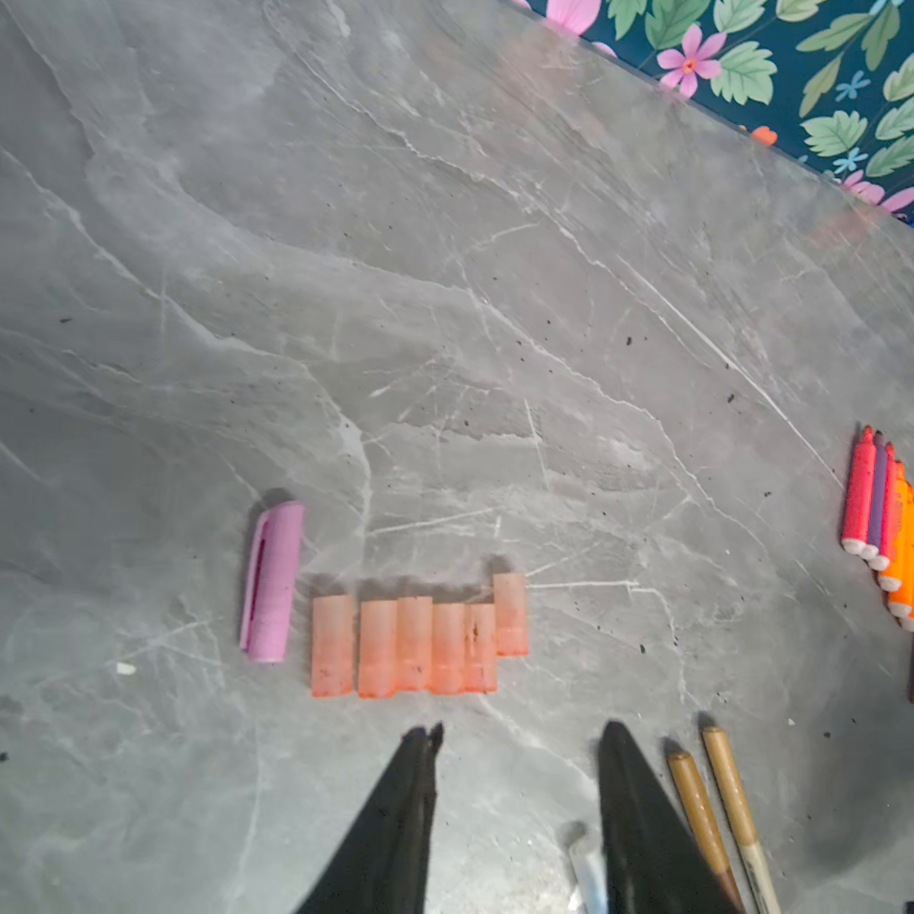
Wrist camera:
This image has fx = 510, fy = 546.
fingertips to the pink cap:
14cm
